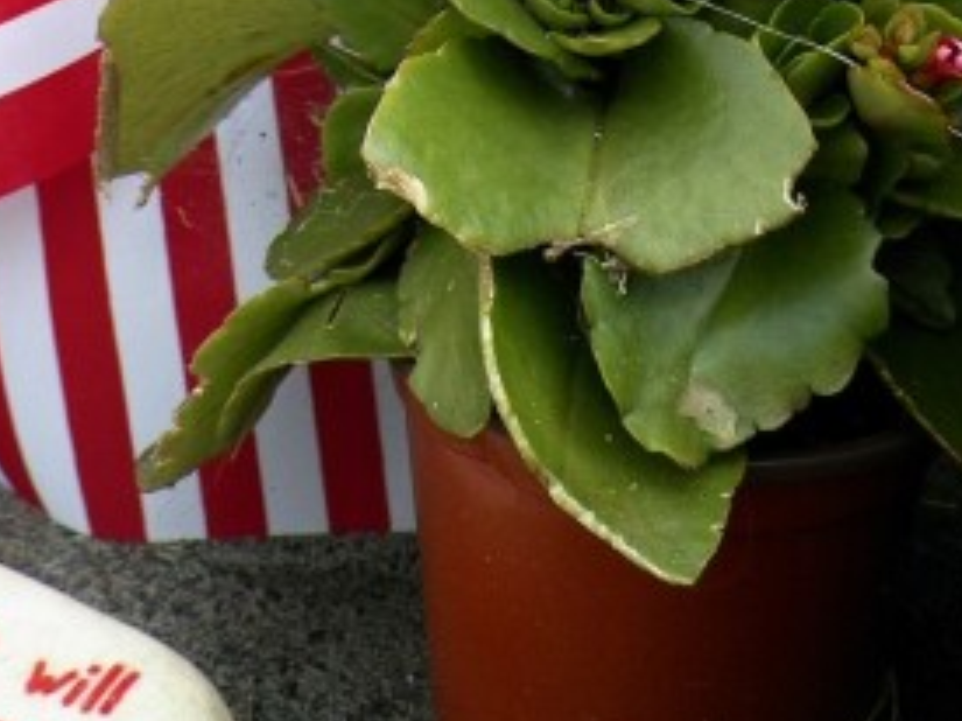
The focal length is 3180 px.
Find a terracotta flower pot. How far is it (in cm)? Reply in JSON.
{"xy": [652, 663], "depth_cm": 63.8}
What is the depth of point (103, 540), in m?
0.781
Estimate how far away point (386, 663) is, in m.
0.731
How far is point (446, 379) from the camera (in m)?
0.620
